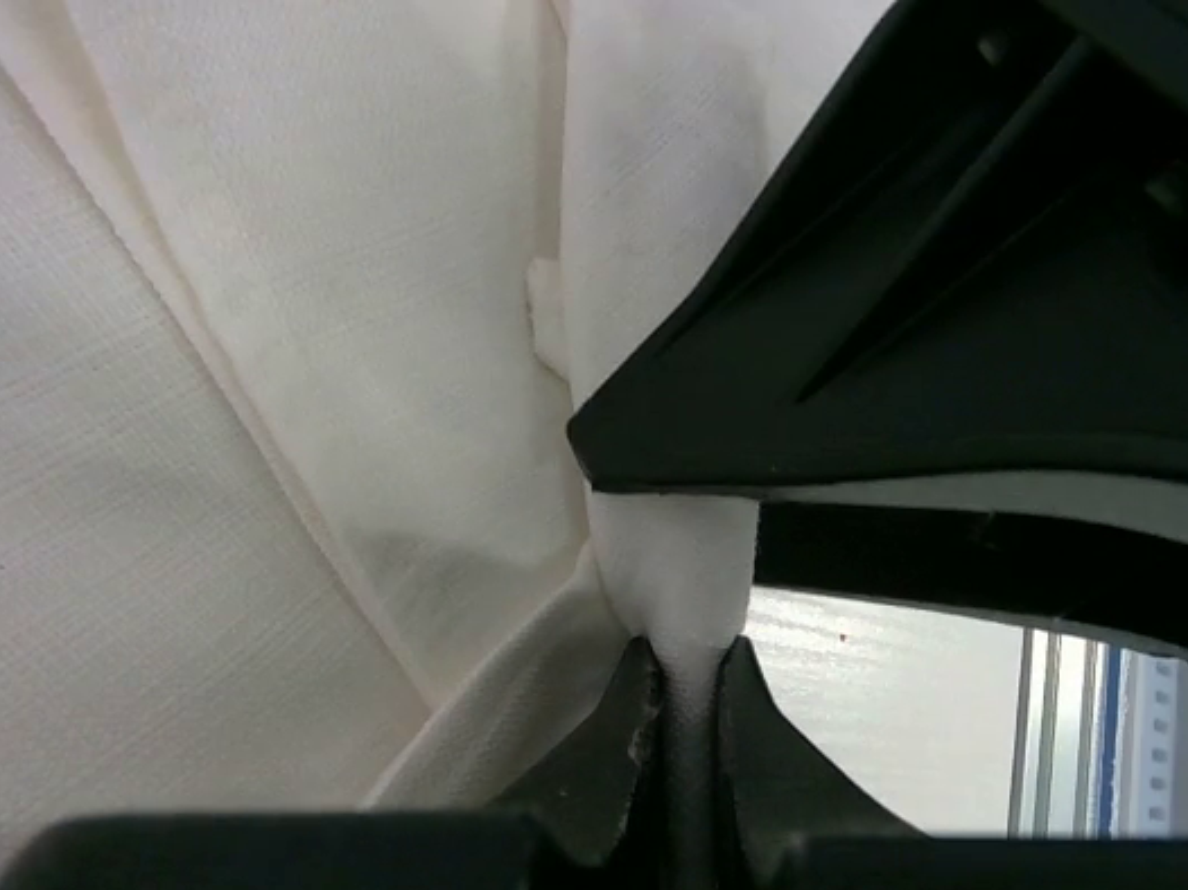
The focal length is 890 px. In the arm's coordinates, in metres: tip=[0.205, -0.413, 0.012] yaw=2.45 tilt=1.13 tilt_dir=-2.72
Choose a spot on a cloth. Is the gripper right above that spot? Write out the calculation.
Cloth: at (308, 260)
Going straight down, the gripper lands at: (648, 654)
Offset right in the image ≈ -0.062 m
Offset up in the image ≈ 0.054 m
Image right, in the arm's axes = (cos(yaw), sin(yaw)) = (cos(2.45), sin(2.45)) = (-0.770, 0.638)
Image up, in the arm's axes = (-sin(yaw), cos(yaw)) = (-0.638, -0.770)
Move = offset right × image right + offset up × image up = -0.062 × (-0.770, 0.638) + 0.054 × (-0.638, -0.770) = (0.013, -0.081) m
New position = tip + move = (0.205, -0.413) + (0.013, -0.081) = (0.218, -0.494) m
Distance to move = √(0.013² + (-0.081)²) = 0.082 m
Lined up (within 0.02 m)? 0.082 ≥ 0.02, so no
